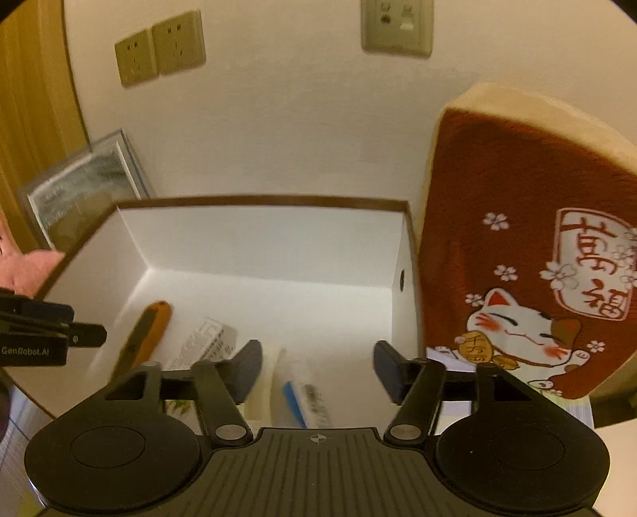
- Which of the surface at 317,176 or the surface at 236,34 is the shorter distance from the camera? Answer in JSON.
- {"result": "surface at 236,34"}
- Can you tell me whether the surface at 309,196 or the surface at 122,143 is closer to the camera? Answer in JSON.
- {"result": "surface at 309,196"}
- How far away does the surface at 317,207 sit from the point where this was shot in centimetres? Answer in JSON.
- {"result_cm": 26.8}
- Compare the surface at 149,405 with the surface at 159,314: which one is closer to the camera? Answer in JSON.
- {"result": "surface at 149,405"}
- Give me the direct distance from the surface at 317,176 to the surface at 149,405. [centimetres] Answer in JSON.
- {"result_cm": 40.1}
